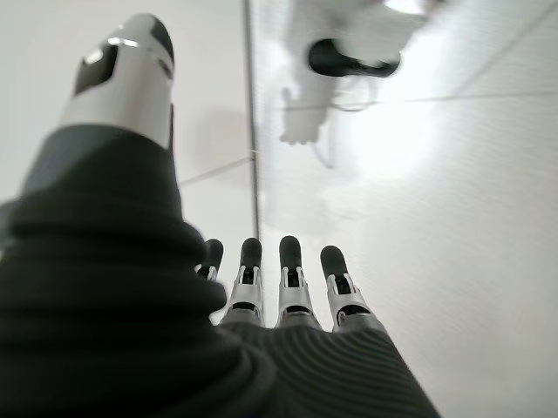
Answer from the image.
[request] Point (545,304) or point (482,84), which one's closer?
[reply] point (482,84)
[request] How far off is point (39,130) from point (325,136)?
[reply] roughly 52.1 cm
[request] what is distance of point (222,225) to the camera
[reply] roughly 51.7 cm
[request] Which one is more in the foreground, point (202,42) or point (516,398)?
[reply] point (202,42)
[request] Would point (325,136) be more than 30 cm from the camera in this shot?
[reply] yes
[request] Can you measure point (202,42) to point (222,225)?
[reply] roughly 30.5 cm
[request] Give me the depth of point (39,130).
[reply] roughly 20.8 cm
